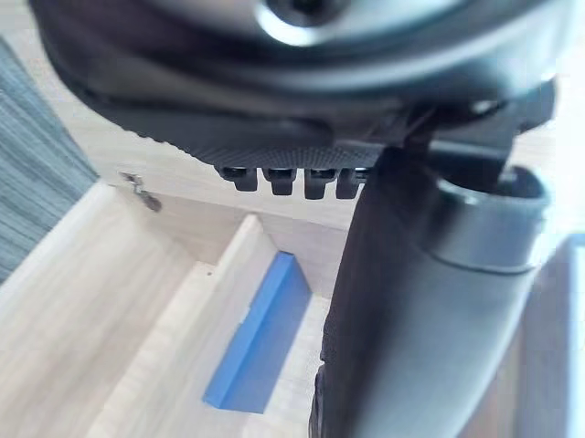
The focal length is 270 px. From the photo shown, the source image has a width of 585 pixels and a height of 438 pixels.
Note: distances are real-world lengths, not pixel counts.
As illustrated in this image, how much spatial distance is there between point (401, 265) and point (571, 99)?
262mm

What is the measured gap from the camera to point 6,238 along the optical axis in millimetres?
510

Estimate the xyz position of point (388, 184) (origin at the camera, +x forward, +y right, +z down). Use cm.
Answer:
(4.5, 1.4, -0.8)

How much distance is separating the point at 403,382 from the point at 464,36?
5.3cm

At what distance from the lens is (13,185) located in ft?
1.668

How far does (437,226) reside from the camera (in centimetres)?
3.8

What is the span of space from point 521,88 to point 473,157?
11 millimetres

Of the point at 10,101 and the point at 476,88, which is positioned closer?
the point at 476,88

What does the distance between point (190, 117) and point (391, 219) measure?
38 mm

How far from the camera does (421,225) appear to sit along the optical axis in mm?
40

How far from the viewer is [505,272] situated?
3.8cm

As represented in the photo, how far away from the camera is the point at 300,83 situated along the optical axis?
0.127 feet

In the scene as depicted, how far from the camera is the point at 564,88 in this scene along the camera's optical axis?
0.193 meters

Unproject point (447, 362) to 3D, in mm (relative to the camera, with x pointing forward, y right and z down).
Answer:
(45, 24, 22)

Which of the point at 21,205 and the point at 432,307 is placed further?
the point at 21,205

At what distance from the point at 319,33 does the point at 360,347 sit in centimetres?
5.1

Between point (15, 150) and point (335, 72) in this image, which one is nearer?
point (335, 72)

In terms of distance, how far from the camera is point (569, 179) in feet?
0.768

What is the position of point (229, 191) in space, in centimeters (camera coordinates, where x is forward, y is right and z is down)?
(43.0, -11.7, -6.8)

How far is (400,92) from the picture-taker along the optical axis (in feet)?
0.125

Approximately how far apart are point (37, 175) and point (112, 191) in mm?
133
